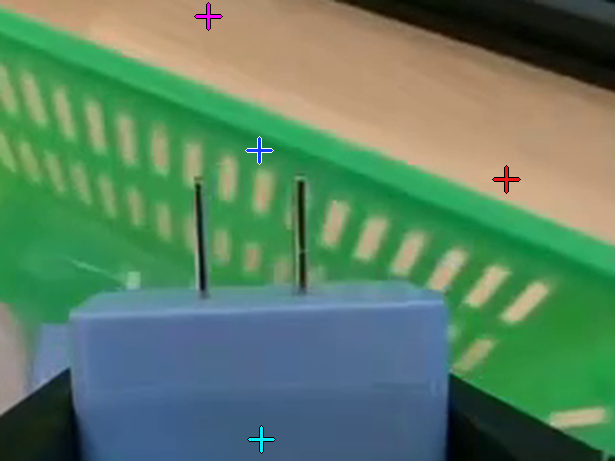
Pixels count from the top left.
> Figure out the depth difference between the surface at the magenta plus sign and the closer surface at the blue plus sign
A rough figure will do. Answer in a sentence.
The difference in camera distance, the surface at the magenta plus sign minus the surface at the blue plus sign, is 7 cm.
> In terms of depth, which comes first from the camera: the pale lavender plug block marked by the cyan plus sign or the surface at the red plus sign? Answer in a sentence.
Comparing the pale lavender plug block marked by the cyan plus sign and the surface at the red plus sign, the smaller distance from the camera belongs to the pale lavender plug block marked by the cyan plus sign.
